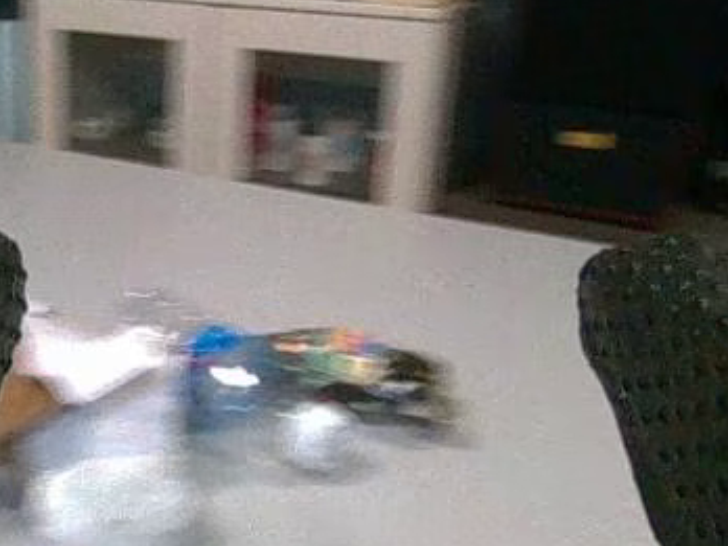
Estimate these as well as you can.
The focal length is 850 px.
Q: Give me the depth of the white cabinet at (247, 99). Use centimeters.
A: About 126.6 cm.
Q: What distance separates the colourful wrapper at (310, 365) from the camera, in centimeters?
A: Somewhere near 46.8 cm.
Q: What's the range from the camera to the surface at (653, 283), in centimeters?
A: Close to 9.4 cm.
